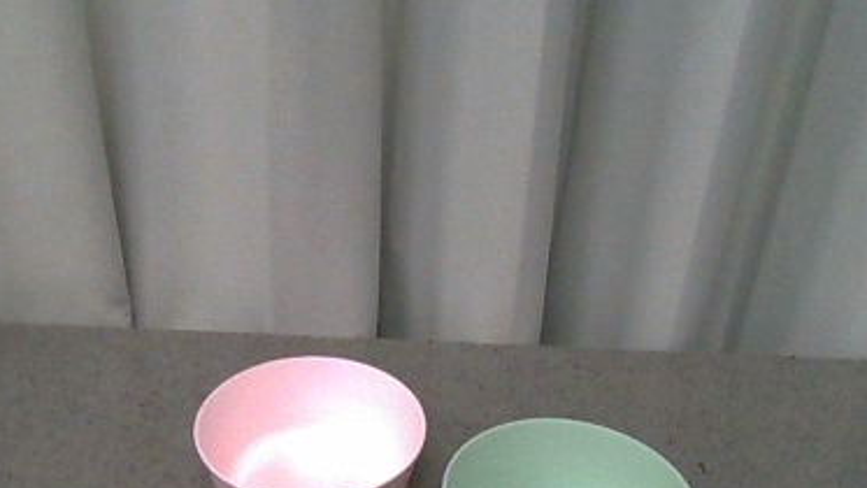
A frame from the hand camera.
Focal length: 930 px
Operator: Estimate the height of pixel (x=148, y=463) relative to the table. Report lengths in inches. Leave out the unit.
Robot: 0.0
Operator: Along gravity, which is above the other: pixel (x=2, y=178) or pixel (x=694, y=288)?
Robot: pixel (x=2, y=178)
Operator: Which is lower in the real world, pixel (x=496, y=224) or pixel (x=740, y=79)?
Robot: pixel (x=496, y=224)
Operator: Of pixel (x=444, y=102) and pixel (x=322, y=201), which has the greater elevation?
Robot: pixel (x=444, y=102)
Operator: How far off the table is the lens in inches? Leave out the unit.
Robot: 13.4
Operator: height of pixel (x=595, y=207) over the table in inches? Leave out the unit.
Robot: 3.4
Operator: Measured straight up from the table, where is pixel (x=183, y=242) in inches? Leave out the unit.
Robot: 2.5
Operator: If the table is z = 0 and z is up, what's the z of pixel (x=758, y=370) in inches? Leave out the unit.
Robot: 0.0
